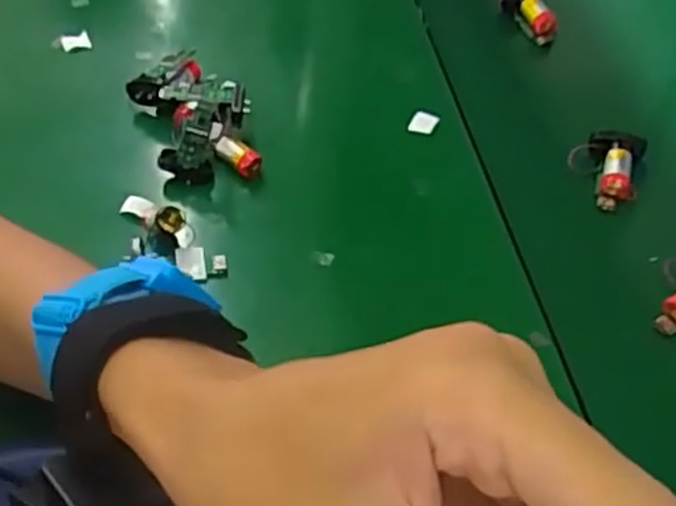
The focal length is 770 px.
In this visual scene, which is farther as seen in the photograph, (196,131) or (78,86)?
(78,86)

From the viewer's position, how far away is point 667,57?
2.887 ft

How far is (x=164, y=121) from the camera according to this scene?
51.8 cm

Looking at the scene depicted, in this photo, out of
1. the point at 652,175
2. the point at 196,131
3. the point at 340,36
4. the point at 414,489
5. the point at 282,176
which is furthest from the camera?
the point at 652,175

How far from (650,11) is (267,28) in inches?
18.93

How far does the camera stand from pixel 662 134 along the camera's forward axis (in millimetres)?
936

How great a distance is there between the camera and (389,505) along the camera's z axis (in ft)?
0.496

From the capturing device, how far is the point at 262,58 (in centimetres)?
56.0

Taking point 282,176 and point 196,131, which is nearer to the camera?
point 196,131

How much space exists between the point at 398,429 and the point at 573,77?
33.90 inches

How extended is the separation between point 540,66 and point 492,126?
0.349 feet

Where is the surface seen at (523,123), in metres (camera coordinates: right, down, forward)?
(0.235, -0.163, 0.993)

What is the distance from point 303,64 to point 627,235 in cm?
64.0

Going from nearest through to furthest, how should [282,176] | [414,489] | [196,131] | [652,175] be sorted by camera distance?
[414,489] → [196,131] → [282,176] → [652,175]

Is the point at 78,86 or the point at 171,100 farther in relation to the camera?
the point at 78,86

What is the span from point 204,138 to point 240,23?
6.38 inches

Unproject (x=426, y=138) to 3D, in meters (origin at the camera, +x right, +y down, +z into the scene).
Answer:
(0.058, -0.075, 0.509)

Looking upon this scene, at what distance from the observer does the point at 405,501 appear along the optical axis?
15.1cm

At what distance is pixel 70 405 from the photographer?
220 mm

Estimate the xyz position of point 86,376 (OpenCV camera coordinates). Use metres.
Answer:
(-0.073, 0.036, 0.218)

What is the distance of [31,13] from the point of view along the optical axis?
59.1cm

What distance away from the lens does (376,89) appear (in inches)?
21.23
